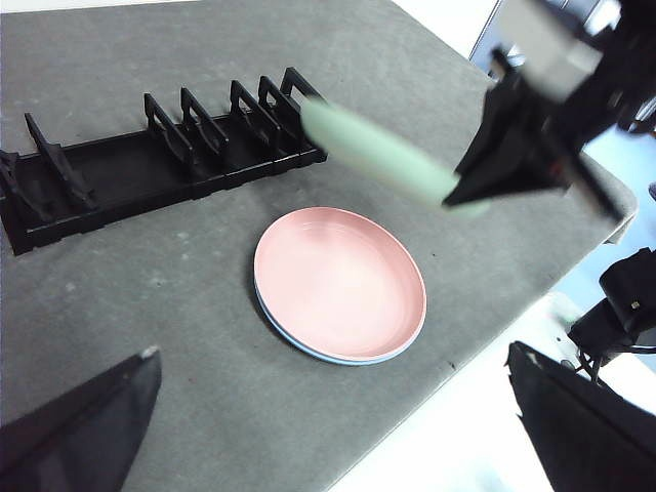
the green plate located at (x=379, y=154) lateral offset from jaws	right: 4.2cm
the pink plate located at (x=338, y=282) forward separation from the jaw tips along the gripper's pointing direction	38.9cm
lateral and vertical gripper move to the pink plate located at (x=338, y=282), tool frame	right: 0.2cm / down: 15.9cm
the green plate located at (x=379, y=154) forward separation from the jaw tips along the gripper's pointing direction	35.2cm
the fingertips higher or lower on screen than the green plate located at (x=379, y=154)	lower
